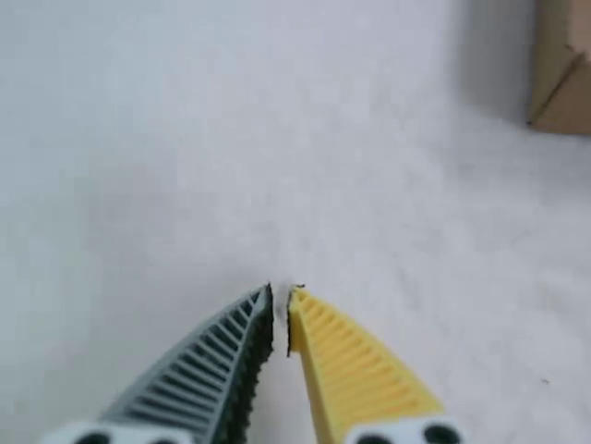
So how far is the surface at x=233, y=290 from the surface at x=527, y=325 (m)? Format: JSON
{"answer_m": 0.115}

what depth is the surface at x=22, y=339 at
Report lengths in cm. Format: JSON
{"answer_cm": 17.2}

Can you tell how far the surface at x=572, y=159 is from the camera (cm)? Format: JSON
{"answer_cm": 18.0}

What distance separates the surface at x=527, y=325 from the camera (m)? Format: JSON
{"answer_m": 0.158}

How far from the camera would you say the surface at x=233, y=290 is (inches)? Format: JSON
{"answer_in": 6.7}

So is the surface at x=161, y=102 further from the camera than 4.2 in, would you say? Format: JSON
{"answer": true}

